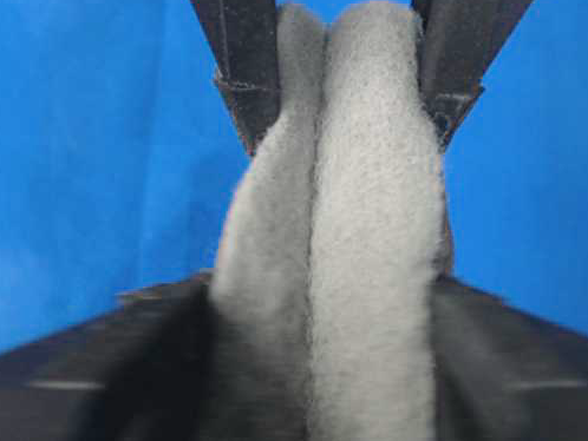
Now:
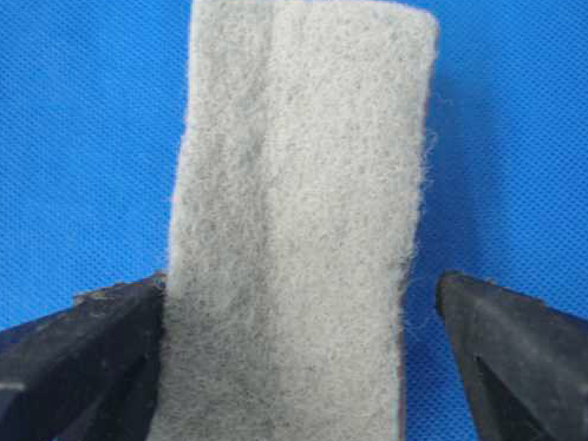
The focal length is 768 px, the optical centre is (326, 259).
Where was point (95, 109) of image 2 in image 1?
hidden
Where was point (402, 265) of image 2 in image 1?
moved
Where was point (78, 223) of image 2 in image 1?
hidden
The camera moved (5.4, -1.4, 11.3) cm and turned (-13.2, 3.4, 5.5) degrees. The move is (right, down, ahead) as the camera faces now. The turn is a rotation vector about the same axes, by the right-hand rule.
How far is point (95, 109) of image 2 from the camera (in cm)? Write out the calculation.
Same point in image 1: hidden, so can't triangulate
Estimated depth ≈ 19.7 cm
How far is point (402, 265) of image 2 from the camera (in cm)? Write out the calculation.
Same point in image 1: it moved, so can't triangulate
Estimated depth ≈ 15.2 cm
